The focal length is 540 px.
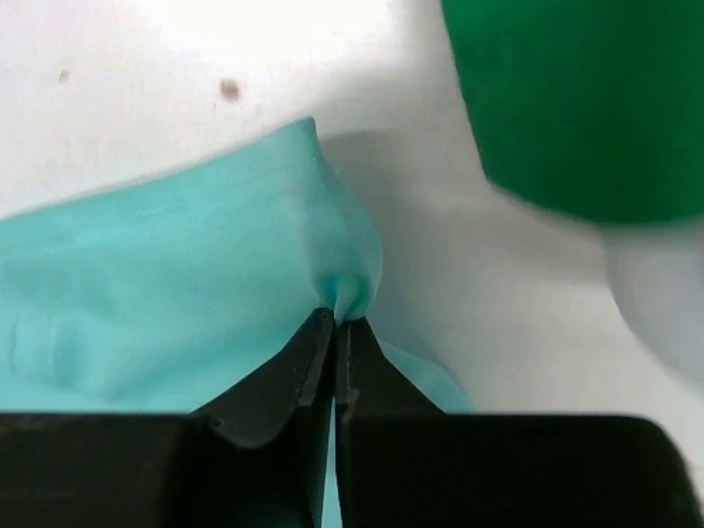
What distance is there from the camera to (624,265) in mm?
193

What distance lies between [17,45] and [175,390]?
133 millimetres

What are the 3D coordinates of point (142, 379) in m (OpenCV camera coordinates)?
(-0.081, 0.045, 0.211)

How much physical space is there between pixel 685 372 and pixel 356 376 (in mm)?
168

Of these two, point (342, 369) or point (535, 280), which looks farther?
point (535, 280)

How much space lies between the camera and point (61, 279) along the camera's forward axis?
200mm

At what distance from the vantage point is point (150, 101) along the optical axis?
0.183 m

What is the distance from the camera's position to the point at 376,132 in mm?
182

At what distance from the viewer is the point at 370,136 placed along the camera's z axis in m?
0.183

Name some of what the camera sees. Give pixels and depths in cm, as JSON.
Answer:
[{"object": "teal fabric", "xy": [166, 286], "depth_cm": 19.5}]

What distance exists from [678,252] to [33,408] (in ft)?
0.846

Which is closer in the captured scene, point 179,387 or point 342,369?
point 342,369

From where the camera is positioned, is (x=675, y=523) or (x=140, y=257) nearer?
(x=675, y=523)

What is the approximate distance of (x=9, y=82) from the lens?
184mm

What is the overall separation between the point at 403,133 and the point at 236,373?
106 millimetres

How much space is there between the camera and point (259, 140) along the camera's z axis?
183mm

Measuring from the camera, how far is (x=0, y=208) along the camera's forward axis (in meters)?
0.200

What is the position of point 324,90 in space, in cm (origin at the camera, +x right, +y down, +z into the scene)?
(-0.9, -5.7, 17.8)
